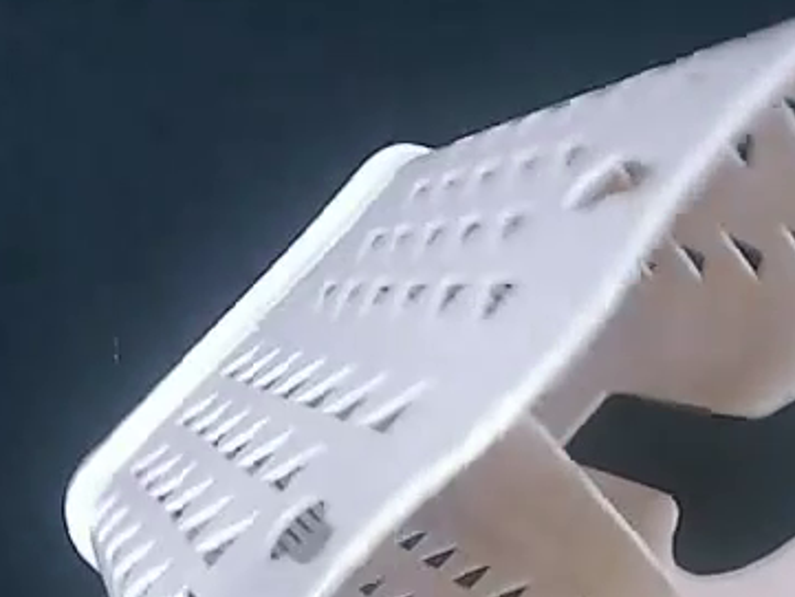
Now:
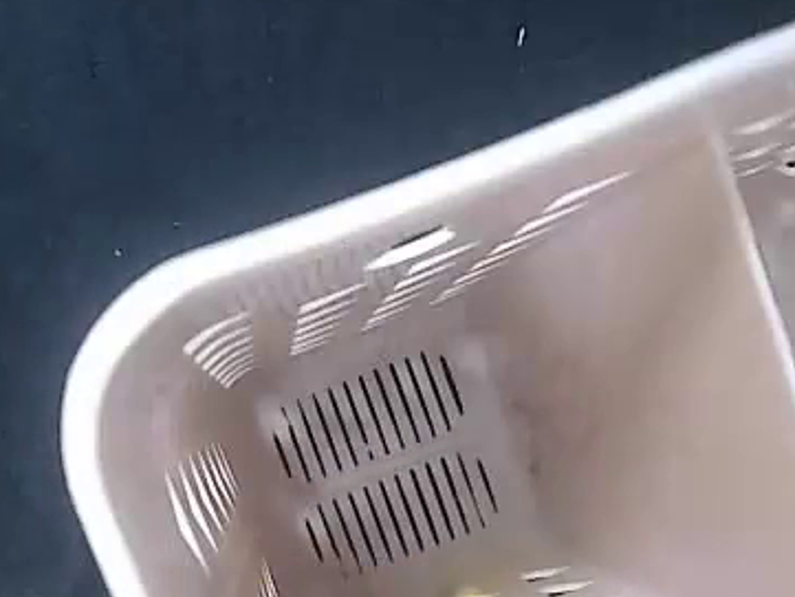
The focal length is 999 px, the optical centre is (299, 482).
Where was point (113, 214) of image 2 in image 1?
[125, 325]
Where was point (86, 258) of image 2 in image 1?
[97, 359]
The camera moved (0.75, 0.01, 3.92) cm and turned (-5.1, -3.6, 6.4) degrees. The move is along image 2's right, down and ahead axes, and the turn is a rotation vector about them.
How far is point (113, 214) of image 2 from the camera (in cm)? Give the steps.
In image 1: (125, 325)
Lens distortion: small
With the camera's turn undone = (125, 325) rotated by (5.1, 3.6, -6.4) degrees = (165, 252)
Parallax in x = 165 − 113 = 52 px
Pixels from centre = 165 − 299 = -134 px
Depth = (focal length × move right − pixels from centre × move ahead) / parallax = (999 × 0.75 − (-134) × 3.92) / 52 = (749.25 − (-525.28)) / 52 = 1274.53 / 52 = 24.5 cm
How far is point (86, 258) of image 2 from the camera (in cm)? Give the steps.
In image 1: (97, 359)
Lens distortion: small
With the camera's turn undone = (97, 359) rotated by (5.1, 3.6, -6.4) degrees = (142, 290)
Parallax in x = 142 − 86 = 56 px
Pixels from centre = 142 − 299 = -157 px
Depth = (focal length × move right − pixels from centre × move ahead) / parallax = (999 × 0.75 − (-157) × 3.92) / 56 = (749.25 − (-615.44)) / 56 = 1364.69 / 56 = 24.4 cm
